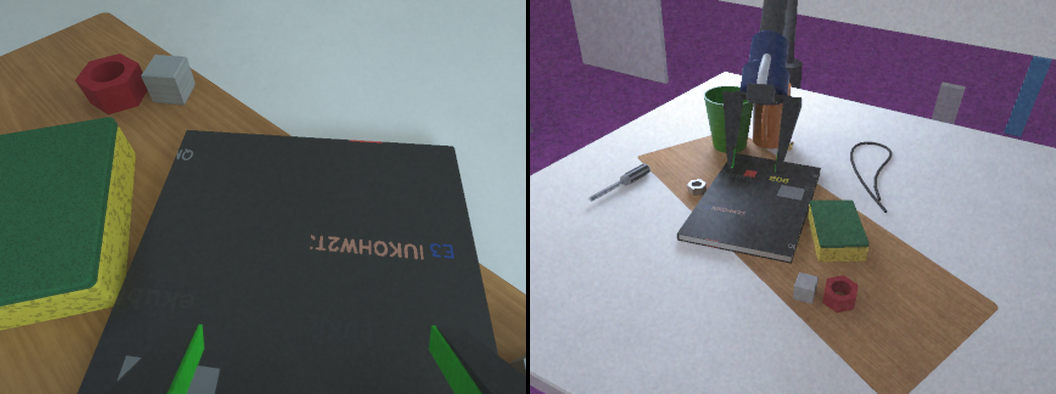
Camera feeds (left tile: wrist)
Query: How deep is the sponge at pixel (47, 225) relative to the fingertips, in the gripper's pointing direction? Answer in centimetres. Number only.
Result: 5.7
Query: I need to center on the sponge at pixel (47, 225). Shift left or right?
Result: left
